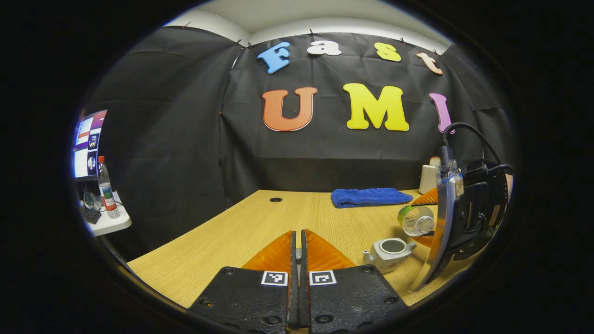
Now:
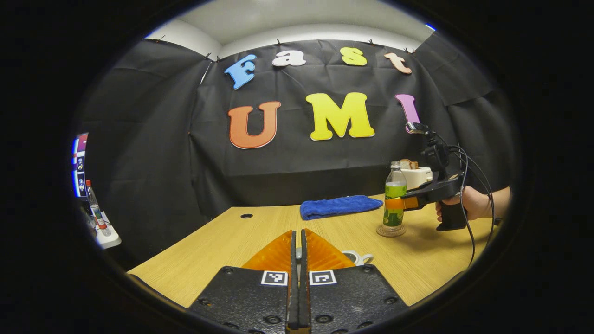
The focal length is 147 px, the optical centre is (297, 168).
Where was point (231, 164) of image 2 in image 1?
[263, 147]
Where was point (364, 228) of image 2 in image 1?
[397, 220]
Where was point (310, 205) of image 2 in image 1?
[342, 193]
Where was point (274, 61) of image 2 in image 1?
[309, 49]
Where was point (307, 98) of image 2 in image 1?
[344, 87]
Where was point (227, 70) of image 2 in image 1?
[260, 55]
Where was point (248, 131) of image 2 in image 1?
[283, 114]
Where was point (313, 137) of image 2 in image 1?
[349, 125]
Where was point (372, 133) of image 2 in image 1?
[407, 128]
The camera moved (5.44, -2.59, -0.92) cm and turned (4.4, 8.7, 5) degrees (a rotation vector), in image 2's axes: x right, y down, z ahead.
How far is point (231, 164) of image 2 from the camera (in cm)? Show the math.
Same point in image 1: (263, 147)
Lens distortion: small
With the camera's turn undone = (263, 147) rotated by (-4.4, -8.7, -5) degrees = (237, 162)
Parallax in x = 237 - 231 = 6 px, too small to triangulate
Estimated depth ~ 72.3 cm
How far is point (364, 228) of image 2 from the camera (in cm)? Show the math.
Same point in image 1: (397, 220)
Lens distortion: too large to triangulate
Estimated depth ~ 36.6 cm
